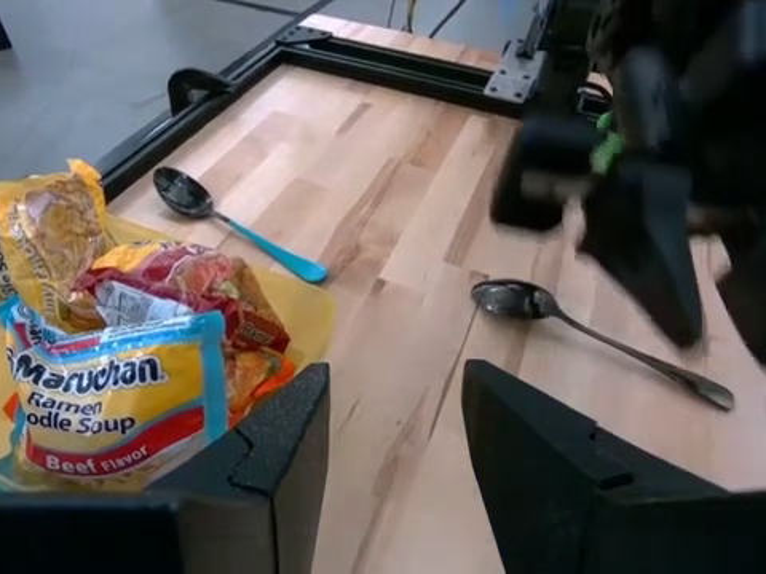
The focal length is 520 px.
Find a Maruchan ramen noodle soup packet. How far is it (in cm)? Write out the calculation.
Position in the image: (123, 399)
Endpoints: (18, 393), (225, 393)
Size in the image = 225 − 18 = 207 px
Actual size ≈ 9.8 cm
Distance = focal length × actual size / size in the image = 520 × 9.8 / 207 = 24.6 cm
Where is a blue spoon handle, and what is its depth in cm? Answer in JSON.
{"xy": [297, 262], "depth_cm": 44.8}
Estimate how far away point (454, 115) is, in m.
0.637
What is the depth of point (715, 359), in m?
0.398
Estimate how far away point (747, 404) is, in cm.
37.2
